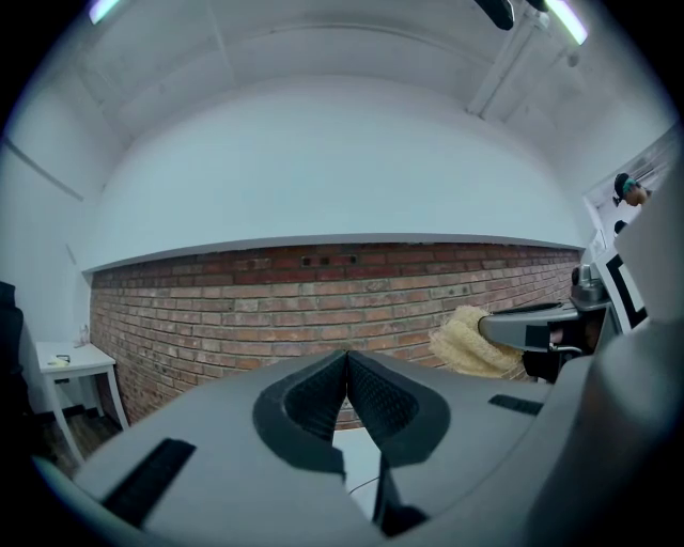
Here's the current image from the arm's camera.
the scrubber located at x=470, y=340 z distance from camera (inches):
5.8
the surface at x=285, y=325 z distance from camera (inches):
23.1
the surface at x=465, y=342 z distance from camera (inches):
6.0
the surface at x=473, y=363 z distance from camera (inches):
5.7
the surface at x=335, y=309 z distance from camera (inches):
24.1
